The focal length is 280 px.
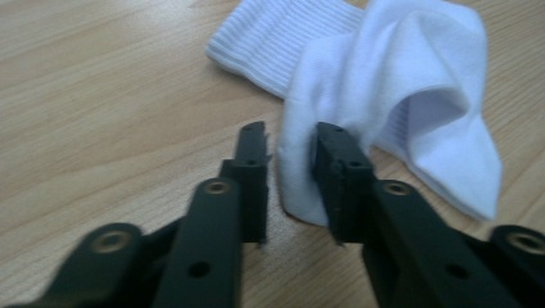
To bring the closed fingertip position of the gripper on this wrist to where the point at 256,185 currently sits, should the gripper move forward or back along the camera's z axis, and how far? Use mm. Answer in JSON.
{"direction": "back", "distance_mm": 37}

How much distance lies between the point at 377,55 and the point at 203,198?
79 mm

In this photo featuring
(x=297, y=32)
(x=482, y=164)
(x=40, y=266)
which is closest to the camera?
(x=40, y=266)

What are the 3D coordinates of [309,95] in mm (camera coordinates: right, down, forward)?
(14, -22, 104)

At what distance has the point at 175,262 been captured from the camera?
52 millimetres

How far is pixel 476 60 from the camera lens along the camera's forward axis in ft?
0.337

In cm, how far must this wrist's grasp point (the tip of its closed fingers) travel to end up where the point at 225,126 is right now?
3.6

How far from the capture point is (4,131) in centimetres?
11.0

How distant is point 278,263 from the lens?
0.098 metres

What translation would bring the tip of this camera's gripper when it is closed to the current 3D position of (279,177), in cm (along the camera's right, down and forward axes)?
(-0.7, 0.1, -1.7)

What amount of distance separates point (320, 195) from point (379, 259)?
0.027 m

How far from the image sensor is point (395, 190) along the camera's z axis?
0.236ft

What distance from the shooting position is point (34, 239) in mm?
96

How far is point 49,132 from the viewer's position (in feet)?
0.366

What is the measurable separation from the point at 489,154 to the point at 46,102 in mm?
187

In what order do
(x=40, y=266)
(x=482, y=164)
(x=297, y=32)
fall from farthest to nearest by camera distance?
(x=297, y=32) → (x=482, y=164) → (x=40, y=266)

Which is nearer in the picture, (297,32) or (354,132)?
(354,132)

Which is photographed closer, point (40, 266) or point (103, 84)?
point (40, 266)

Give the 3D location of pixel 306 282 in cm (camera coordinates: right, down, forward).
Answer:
(1.2, 4.5, 9.7)

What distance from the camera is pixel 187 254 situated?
54mm

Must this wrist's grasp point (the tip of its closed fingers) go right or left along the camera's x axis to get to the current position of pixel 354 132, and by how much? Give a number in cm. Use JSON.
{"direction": "right", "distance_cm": 1.9}

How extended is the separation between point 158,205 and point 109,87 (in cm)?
6.0

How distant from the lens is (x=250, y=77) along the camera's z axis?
0.125m

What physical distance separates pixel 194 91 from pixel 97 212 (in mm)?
62

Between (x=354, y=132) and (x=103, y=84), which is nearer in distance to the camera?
(x=354, y=132)

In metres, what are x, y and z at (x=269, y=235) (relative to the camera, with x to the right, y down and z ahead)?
(-0.001, 0.030, 0.102)
